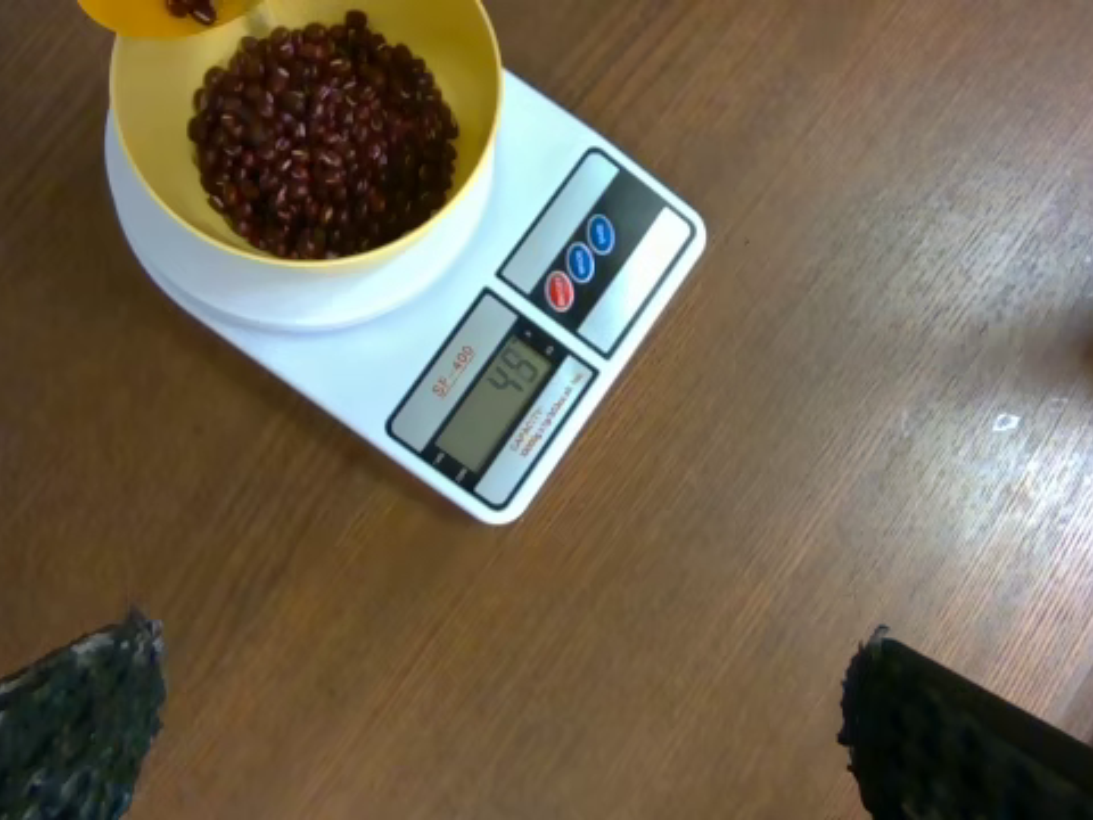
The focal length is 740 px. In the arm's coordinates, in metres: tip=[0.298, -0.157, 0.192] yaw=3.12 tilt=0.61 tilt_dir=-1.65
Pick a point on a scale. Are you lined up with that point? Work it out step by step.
Scale: at (461, 349)
Going straight down, the gripper lands at: (493, 571)
Error right in the picture ≈ -0.014 m
Error up in the picture ≈ 0.085 m
Picture right, in the arm's axes = (cos(yaw), sin(yaw)) = (cos(3.12), sin(3.12)) = (-1.000, 0.022)
Picture up, in the arm's axes = (-sin(yaw), cos(yaw)) = (-0.022, -1.000)
Move = error right · picture right + error up · picture up = -0.014 · (-1.000, 0.022) + 0.085 · (-0.022, -1.000) = (0.012, -0.085) m
Goal = tip + move = (0.298, -0.157) + (0.012, -0.085) = (0.310, -0.242) m
Length of the move = √(0.012² + (-0.085)²) = 0.086 m
Lined up (within 0.02 m)? 0.086 ≥ 0.02, so no
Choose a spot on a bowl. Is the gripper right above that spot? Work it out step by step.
Bowl: at (158, 89)
Going straight down, the gripper lands at: (493, 571)
Error right in the picture ≈ -0.113 m
Error up in the picture ≈ 0.159 m
Picture right, in the arm's axes = (cos(yaw), sin(yaw)) = (cos(3.12), sin(3.12)) = (-1.000, 0.022)
Picture up, in the arm's axes = (-sin(yaw), cos(yaw)) = (-0.022, -1.000)
Move = error right · picture right + error up · picture up = -0.113 · (-1.000, 0.022) + 0.159 · (-0.022, -1.000) = (0.110, -0.161) m
Goal = tip + move = (0.298, -0.157) + (0.110, -0.161) = (0.408, -0.318) m
Length of the move = √(0.110² + (-0.161)²) = 0.195 m
Lined up (within 0.02 m)? 0.195 ≥ 0.02, so no
